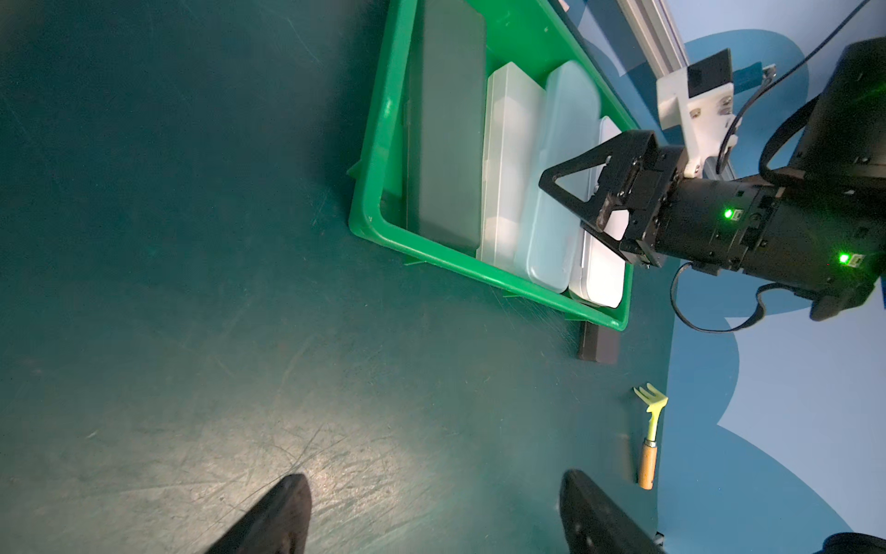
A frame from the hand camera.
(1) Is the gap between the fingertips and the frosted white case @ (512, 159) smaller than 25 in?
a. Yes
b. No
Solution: a
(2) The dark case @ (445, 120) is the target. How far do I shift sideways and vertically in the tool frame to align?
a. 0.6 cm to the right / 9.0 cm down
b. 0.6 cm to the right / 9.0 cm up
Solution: b
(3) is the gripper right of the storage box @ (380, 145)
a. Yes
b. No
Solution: a
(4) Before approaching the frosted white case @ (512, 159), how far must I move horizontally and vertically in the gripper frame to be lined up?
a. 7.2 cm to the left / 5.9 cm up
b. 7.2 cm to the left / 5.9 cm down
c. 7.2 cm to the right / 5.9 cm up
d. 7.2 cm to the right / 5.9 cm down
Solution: c
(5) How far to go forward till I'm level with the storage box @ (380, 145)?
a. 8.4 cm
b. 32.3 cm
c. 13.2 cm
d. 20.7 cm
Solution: c
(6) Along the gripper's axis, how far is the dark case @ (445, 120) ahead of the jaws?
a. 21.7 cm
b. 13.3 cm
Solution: a
